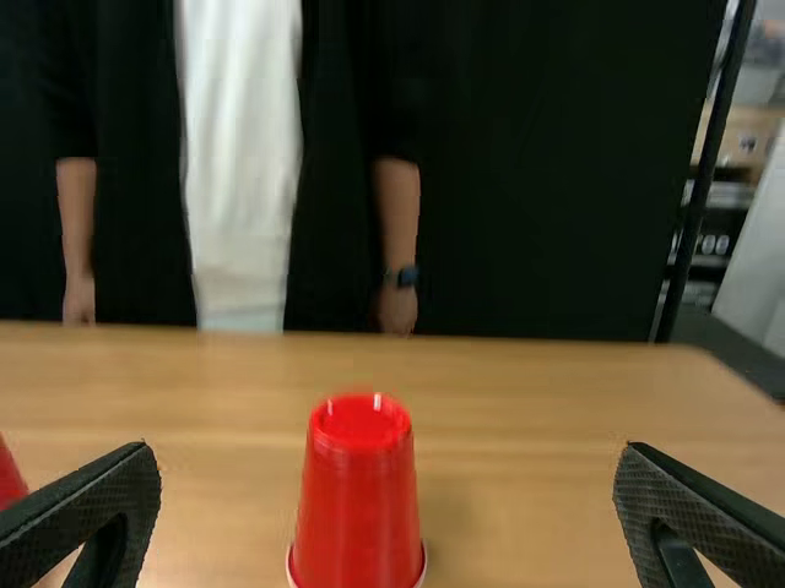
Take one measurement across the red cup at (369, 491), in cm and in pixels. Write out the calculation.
Real span ≈ 7.0 cm
Edges: (302, 491), (416, 491)
Span in the image = 416 − 302 = 114 px
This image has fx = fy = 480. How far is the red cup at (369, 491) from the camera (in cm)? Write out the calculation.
Depth = focal length × real span / span in the image = 480 × 7.0 / 114 = 29.5 cm
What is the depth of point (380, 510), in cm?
27.8
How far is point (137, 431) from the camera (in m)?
0.452
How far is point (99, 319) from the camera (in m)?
0.718
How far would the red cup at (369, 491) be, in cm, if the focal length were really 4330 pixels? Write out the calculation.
Depth = focal length × real span / span in the image = 4330 × 7.0 / 114 = 265.9 cm
